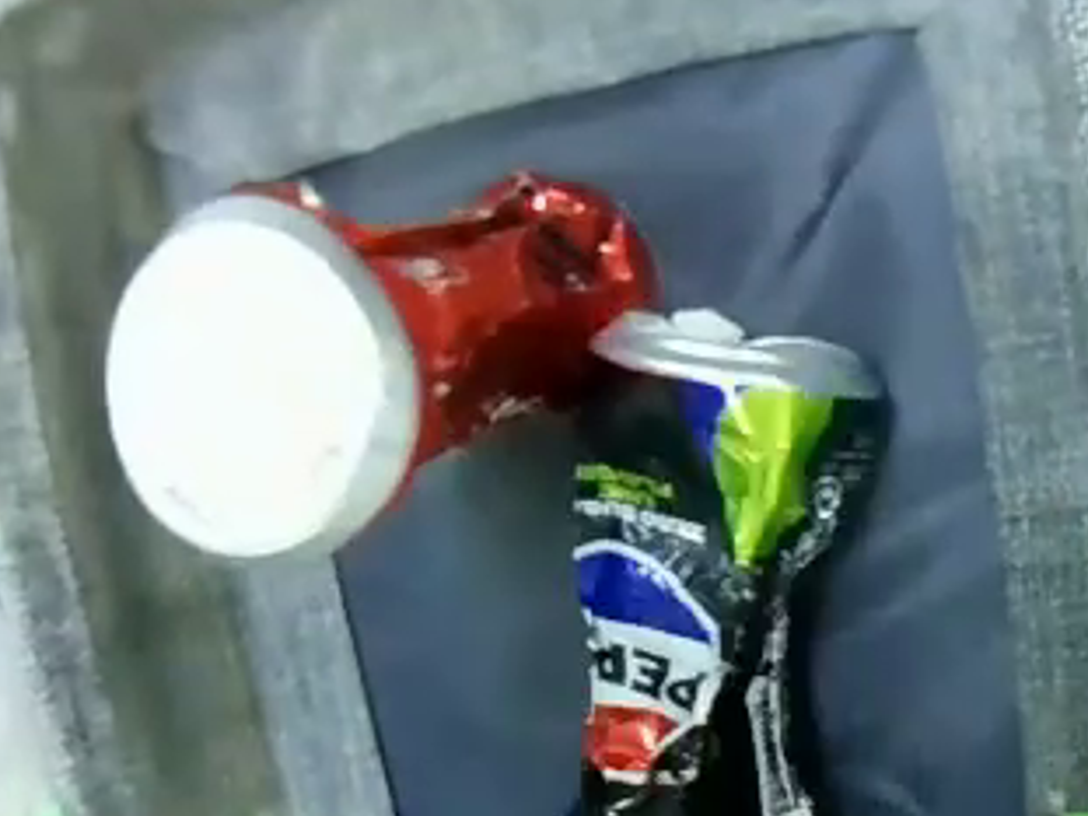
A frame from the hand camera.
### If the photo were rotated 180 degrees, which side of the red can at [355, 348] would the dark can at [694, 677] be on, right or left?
left

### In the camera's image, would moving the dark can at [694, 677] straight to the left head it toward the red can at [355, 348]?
yes

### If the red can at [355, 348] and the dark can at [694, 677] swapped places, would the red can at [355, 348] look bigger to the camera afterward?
no

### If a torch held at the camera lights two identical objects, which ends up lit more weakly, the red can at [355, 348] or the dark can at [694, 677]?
the dark can

